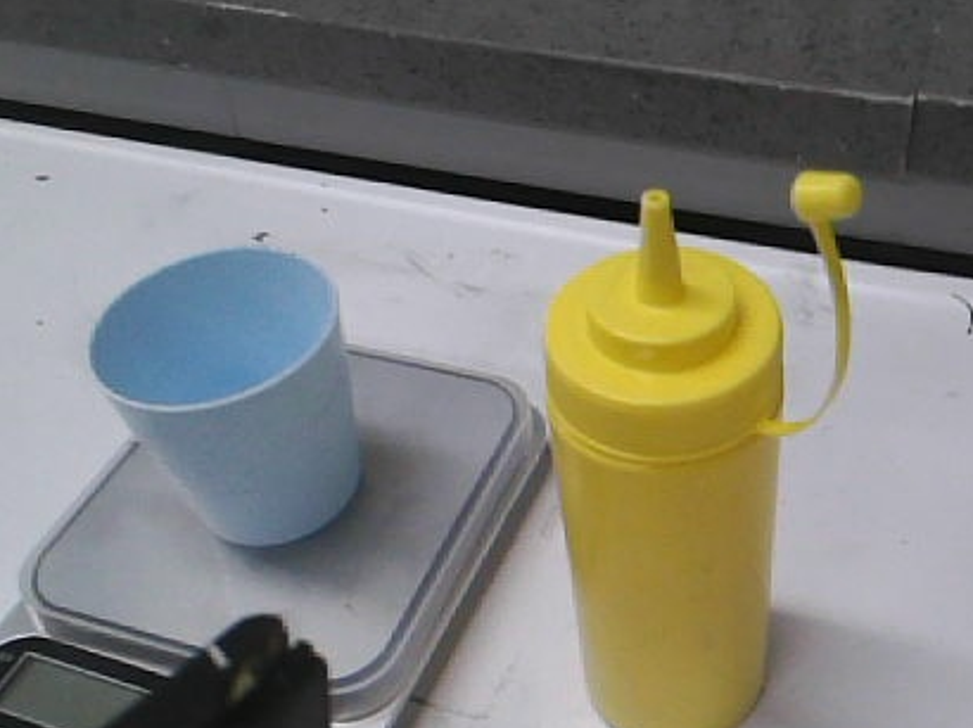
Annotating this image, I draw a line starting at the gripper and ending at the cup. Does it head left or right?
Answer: left
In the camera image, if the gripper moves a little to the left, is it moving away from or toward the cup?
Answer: toward
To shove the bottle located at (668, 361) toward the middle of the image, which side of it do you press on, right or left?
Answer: right
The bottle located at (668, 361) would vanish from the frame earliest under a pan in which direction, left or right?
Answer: left
